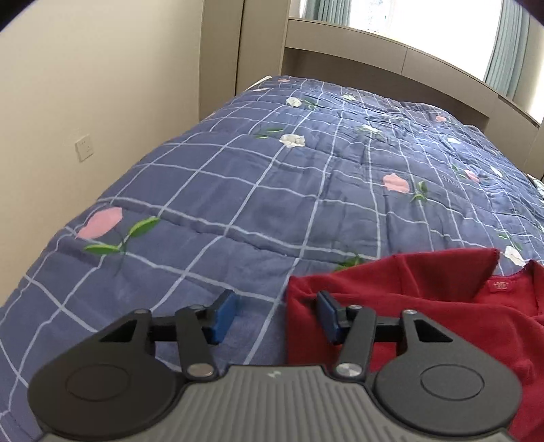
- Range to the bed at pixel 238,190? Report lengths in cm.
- roughly 26.0 cm
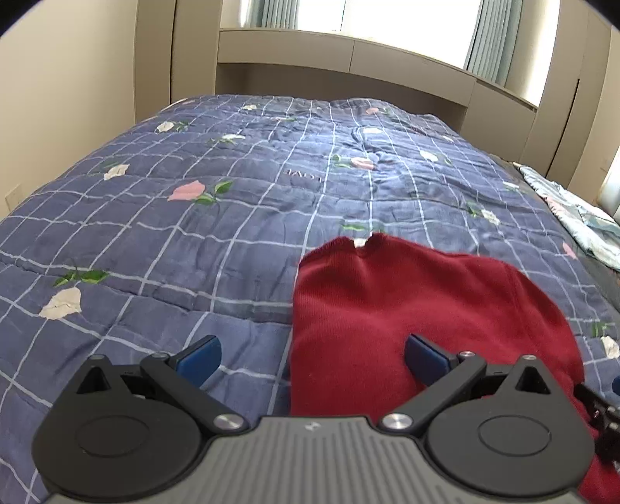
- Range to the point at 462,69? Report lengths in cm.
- roughly 110.4 cm
